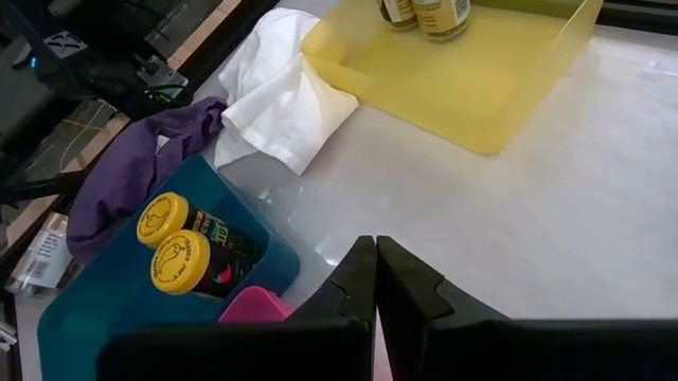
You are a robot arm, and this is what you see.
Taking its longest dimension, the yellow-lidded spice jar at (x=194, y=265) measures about 7 cm.
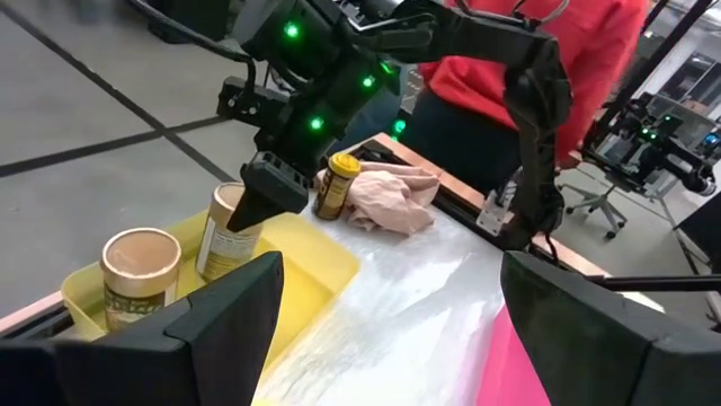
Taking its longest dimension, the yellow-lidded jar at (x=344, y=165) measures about 11 cm.
